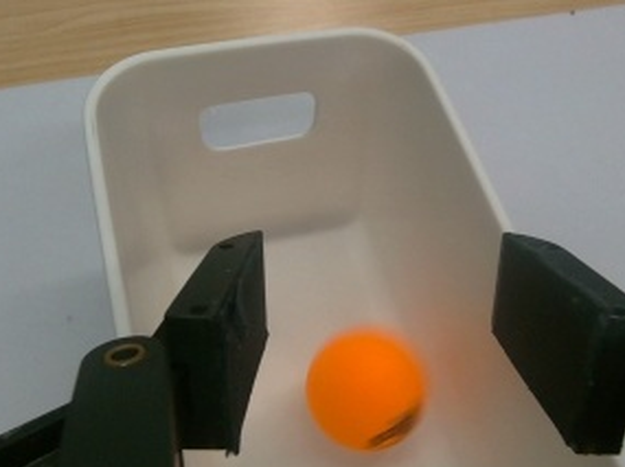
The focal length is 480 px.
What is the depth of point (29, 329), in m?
0.201
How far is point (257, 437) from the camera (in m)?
0.187
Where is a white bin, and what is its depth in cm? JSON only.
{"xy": [367, 196], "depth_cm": 20.7}
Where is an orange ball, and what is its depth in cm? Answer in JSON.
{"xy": [367, 382], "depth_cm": 17.0}
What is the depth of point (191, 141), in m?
0.163
